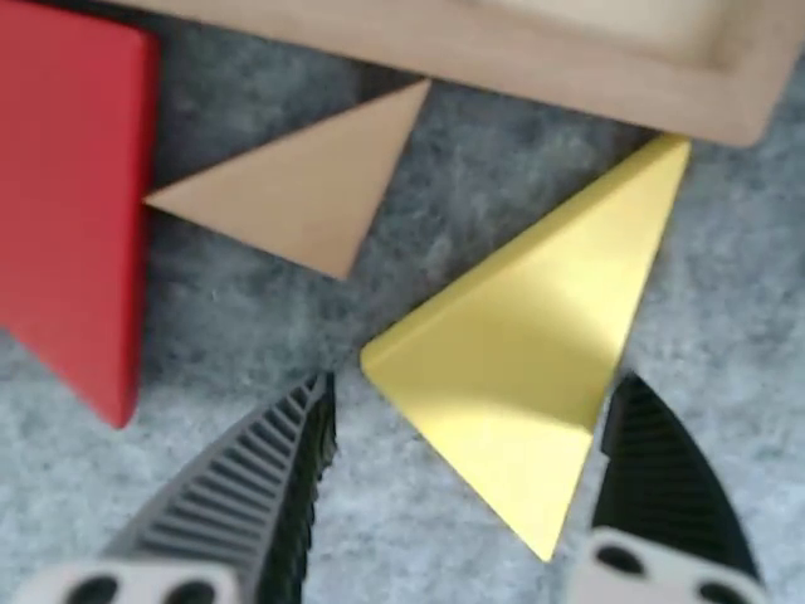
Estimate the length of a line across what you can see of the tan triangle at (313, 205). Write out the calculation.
True size: about 2.6 cm
Edges: (285, 136), (344, 277)
Size in pixels = sqrt((344 - 285)^2 + (277 - 136)^2) = 153 px
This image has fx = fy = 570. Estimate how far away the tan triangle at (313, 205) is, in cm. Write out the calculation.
Depth = focal length * true size / size in pixels = 570 * 2.6 / 153 = 9.7 cm
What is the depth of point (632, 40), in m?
0.096
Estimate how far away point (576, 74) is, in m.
0.094
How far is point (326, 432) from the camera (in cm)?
11.5
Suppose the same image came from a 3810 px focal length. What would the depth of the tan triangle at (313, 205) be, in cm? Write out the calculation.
Depth = focal length * true size / size in pixels = 3810 * 2.6 / 153 = 64.7 cm
